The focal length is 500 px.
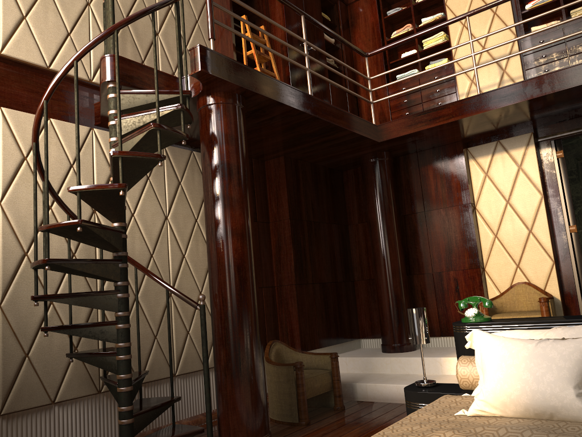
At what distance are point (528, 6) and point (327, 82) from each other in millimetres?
2030

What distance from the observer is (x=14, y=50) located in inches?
123

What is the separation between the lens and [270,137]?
4219 millimetres

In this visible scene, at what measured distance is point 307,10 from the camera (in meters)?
5.22

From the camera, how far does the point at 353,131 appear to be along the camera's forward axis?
14.0 feet

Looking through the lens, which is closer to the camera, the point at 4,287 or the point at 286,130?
the point at 4,287

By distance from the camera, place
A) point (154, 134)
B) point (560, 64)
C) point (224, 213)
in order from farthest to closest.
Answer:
point (560, 64) > point (224, 213) > point (154, 134)

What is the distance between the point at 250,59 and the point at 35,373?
3.15 meters

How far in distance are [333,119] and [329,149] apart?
0.72 metres

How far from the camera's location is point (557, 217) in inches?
176

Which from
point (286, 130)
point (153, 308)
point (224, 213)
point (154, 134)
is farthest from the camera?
point (286, 130)

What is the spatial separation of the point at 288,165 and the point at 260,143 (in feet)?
1.81

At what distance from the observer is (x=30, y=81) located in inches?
129

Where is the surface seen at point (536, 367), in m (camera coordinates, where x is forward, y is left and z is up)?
(1.72, -0.84, -0.51)

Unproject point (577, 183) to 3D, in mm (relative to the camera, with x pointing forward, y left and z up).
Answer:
(5703, -3238, 396)

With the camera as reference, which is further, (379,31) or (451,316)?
(379,31)

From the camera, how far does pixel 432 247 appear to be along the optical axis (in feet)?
16.2

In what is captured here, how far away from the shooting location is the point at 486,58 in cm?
483

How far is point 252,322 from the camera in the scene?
305 cm

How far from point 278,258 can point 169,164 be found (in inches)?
54.7

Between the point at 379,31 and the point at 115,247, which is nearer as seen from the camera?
the point at 115,247

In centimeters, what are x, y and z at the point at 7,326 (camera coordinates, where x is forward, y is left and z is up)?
(284, 160, -61)

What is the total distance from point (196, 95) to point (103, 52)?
0.94 metres
